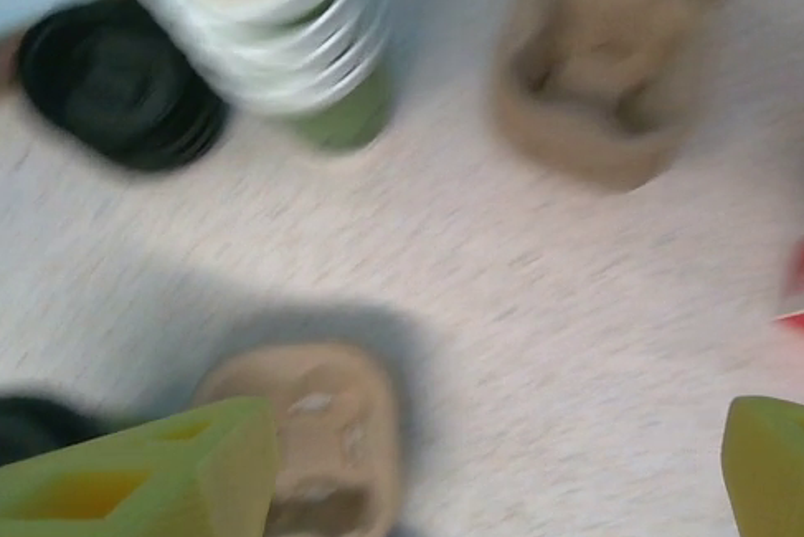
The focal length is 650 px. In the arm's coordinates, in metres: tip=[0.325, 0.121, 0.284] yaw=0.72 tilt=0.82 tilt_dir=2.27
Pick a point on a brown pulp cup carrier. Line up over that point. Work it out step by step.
Brown pulp cup carrier: pixel (339, 491)
Spot straight below the gripper: (489, 429)
Gap right in the image ≈ -0.080 m
Gap up in the image ≈ -0.030 m
Image right, in the arm's axes = (cos(yaw), sin(yaw)) = (cos(0.72), sin(0.72)) = (0.752, 0.659)
Image up, in the arm's axes = (-sin(yaw), cos(yaw)) = (-0.659, 0.752)
Move = gap right × image right + gap up × image up = -0.080 × (0.752, 0.659) + (-0.030) × (-0.659, 0.752) = (-0.040, -0.075) m
New position = tip + move = (0.325, 0.121) + (-0.040, -0.075) = (0.285, 0.046) m
Distance to move = √((-0.040)² + (-0.075)²) = 0.085 m
Already lined up (within 0.02 m)? 0.085 ≥ 0.02, so no
